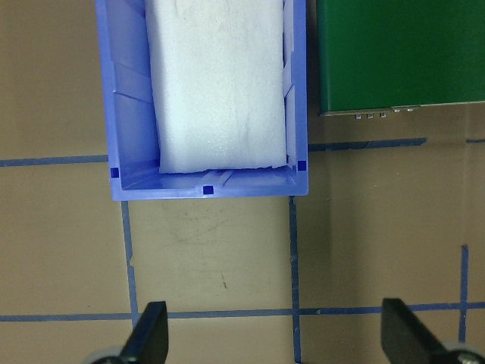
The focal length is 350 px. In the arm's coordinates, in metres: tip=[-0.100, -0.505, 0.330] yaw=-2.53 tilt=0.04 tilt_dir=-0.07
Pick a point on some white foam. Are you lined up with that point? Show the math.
White foam: pixel (216, 49)
Spot straight below the gripper: (263, 203)
Offset right in the picture: about -0.056 m
Offset up in the picture: about 0.201 m
Picture right, in the arm's axes = (cos(yaw), sin(yaw)) = (cos(-2.53), sin(-2.53)) = (-0.819, -0.574)
Picture up, in the arm's axes = (-sin(yaw), cos(yaw)) = (0.574, -0.819)
Move = offset right * picture right + offset up * picture up = -0.056 * (-0.819, -0.574) + 0.201 * (0.574, -0.819) = (0.161, -0.132) m
Goal = tip + move = (-0.100, -0.505) + (0.161, -0.132) = (0.061, -0.637) m
Distance to move = sqrt(0.161^2 + (-0.132)^2) = 0.208 m
Lined up (within 0.02 m)? 0.208 >= 0.02, so no
